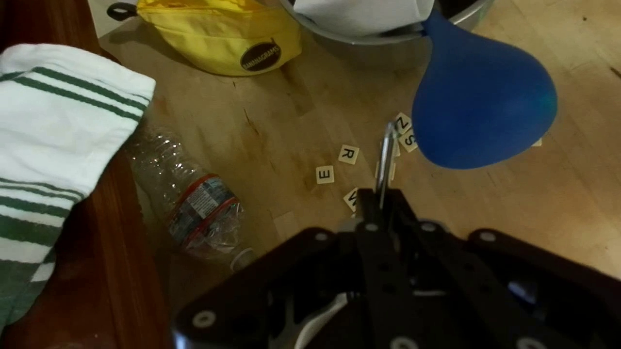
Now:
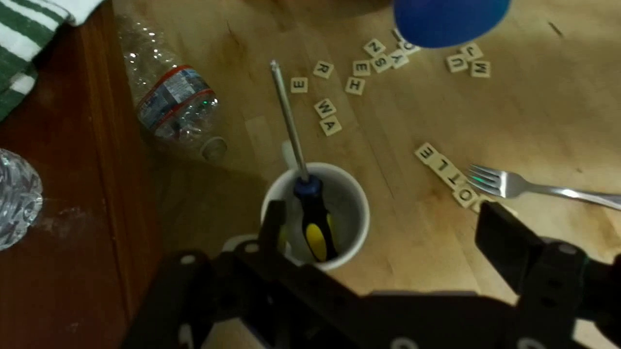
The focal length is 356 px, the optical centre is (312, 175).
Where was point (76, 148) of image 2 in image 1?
[98, 334]
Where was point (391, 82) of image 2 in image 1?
[425, 162]
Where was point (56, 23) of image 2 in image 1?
[63, 218]
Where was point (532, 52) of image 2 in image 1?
[593, 108]
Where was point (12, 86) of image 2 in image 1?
[33, 279]
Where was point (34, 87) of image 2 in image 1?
[54, 270]
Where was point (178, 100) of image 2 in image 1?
[203, 215]
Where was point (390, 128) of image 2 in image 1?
[430, 216]
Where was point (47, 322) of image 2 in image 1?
out of view
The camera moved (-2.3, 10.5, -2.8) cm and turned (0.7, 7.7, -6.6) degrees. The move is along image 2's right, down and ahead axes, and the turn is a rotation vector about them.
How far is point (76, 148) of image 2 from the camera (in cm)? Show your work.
In image 1: (98, 334)
Lens distortion: small
Without the rotation = (98, 334) rotated by (-0.7, -7.7, 6.6) degrees = (5, 324)
Shift in y = 324 - 148 = 176 px
Pixels from centre = 324 - 175 = 149 px
Depth = (focal length * move down - pixels from centre * move ahead) / shift = (356 * 10.5 - 149 * (-2.8)) / 176 = (3738 - (-417.2)) / 176 = 4155.2 / 176 = 23.6 cm
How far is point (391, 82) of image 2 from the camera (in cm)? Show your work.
In image 1: (425, 162)
Lens distortion: small
Without the rotation = (425, 162) rotated by (-0.7, -7.7, 6.6) degrees = (375, 177)
Shift in y = 177 - 82 = 95 px
Pixels from centre = 177 - 175 = 2 px
Depth = (focal length * move down - pixels from centre * move ahead) / shift = (356 * 10.5 - 2 * (-2.8)) / 95 = (3738 - (-5.6)) / 95 = 3743.6 / 95 = 39.4 cm
